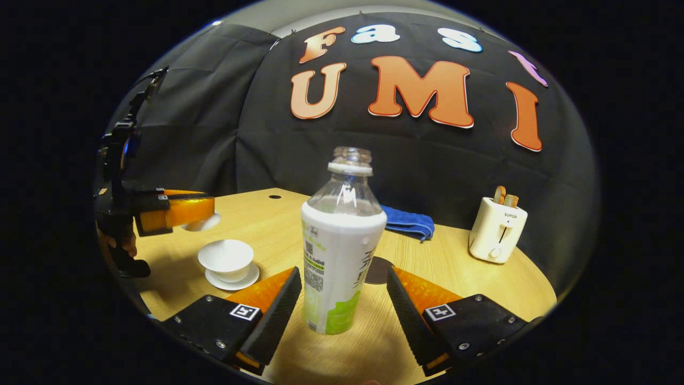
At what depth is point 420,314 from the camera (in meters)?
0.068

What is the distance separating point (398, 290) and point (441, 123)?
22.45 inches

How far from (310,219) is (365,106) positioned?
1.955 feet

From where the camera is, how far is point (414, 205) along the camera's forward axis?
57.6cm

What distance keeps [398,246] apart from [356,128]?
0.475m

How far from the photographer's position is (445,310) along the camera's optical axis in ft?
0.197

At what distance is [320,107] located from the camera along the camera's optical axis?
614 mm

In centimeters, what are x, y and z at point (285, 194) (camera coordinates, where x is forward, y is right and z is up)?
(73.7, -26.0, 1.2)

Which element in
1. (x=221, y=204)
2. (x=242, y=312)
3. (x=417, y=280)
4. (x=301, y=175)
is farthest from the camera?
(x=301, y=175)

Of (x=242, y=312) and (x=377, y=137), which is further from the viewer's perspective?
(x=377, y=137)

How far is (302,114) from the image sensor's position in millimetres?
655

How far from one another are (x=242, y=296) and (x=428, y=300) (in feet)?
0.404

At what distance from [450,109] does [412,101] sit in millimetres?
136

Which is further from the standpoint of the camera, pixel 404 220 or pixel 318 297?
pixel 404 220

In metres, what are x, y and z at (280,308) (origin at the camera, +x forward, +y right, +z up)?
(0.084, -0.041, -0.082)

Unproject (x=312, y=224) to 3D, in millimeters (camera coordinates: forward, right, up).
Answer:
(105, -19, -19)

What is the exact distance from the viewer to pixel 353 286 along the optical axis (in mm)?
121

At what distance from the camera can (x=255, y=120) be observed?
2.494 feet

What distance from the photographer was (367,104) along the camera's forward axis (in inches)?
21.28

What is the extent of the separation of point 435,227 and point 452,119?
1.396ft

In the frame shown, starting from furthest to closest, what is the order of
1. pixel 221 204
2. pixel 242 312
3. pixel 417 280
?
pixel 221 204
pixel 417 280
pixel 242 312

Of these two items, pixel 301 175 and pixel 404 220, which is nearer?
pixel 404 220

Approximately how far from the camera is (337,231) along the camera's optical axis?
0.328 ft
